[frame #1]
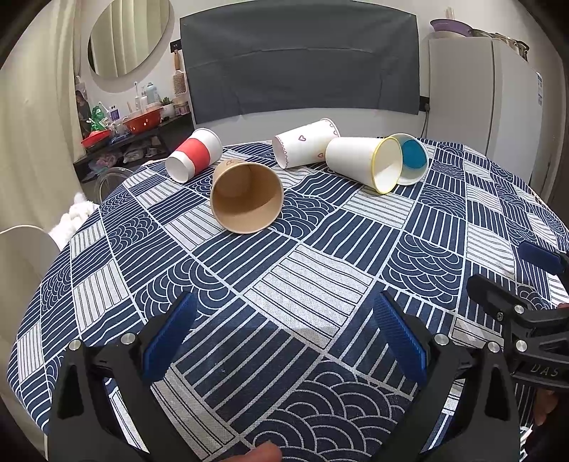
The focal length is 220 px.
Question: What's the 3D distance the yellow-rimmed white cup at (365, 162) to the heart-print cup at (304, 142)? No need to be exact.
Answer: 100 mm

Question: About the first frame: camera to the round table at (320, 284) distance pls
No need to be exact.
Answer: 161 mm

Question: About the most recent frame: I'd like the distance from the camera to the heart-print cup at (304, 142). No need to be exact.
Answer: 294 mm

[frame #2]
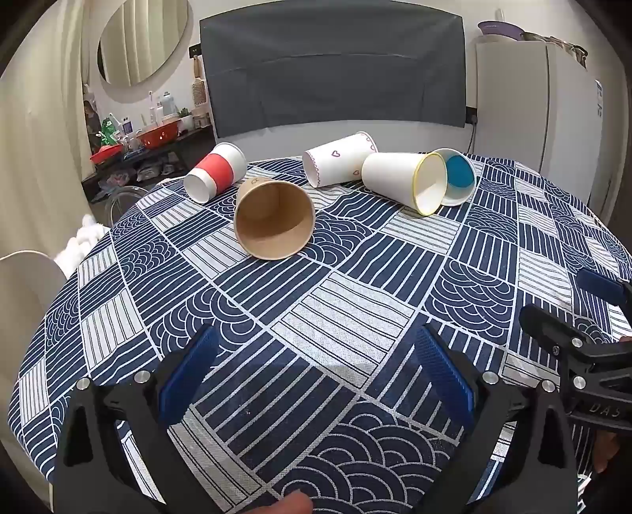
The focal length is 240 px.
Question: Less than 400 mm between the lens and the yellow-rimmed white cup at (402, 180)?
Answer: yes

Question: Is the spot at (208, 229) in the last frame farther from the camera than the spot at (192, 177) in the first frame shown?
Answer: no

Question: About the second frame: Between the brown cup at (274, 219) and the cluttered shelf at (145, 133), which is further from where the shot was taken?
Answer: the cluttered shelf

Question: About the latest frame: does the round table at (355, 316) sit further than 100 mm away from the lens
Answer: yes

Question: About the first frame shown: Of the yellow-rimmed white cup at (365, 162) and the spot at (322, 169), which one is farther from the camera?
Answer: the spot at (322, 169)

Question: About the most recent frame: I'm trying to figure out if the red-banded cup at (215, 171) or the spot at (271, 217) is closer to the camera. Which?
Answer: the spot at (271, 217)

